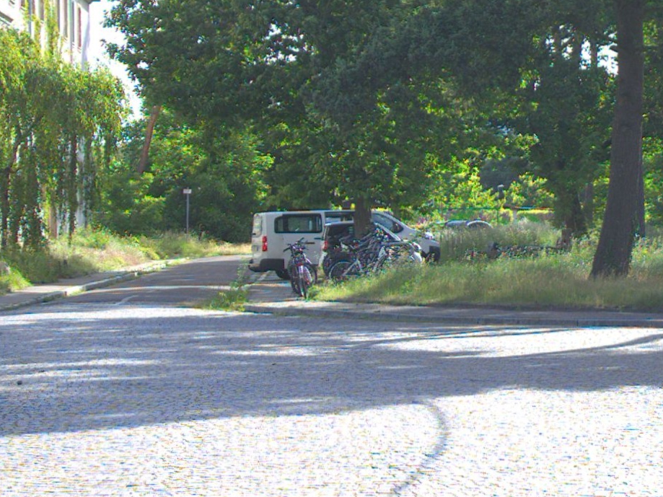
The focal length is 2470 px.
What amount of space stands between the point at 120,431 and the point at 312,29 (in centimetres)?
3854

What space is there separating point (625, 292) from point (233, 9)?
2111 cm

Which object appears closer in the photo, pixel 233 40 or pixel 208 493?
pixel 208 493

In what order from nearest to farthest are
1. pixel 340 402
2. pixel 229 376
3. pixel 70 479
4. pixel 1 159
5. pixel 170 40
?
pixel 70 479
pixel 340 402
pixel 229 376
pixel 170 40
pixel 1 159

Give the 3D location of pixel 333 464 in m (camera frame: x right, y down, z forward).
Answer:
(0.01, 1.32, 15.18)

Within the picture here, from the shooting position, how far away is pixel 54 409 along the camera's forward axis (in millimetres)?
19926

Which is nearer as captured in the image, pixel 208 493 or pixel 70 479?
pixel 208 493

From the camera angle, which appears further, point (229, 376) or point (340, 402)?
point (229, 376)

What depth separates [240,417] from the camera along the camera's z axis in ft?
61.7

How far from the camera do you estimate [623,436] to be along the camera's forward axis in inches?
674

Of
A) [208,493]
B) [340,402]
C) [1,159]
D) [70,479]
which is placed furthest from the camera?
[1,159]

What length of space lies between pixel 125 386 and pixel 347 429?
5305mm

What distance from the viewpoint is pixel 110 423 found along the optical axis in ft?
60.1

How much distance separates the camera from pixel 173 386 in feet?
73.2

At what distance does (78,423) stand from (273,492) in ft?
16.4

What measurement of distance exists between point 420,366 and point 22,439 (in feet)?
27.4

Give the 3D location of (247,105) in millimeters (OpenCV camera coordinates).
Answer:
(-1930, -3272, 57169)

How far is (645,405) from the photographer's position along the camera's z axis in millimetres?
19794

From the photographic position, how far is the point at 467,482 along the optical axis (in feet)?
46.5

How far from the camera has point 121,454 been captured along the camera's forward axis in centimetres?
1600

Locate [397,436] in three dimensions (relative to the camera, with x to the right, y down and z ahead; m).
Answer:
(0.46, 1.29, 17.03)

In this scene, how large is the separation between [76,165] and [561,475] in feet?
178

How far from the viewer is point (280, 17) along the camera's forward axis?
55.6 metres
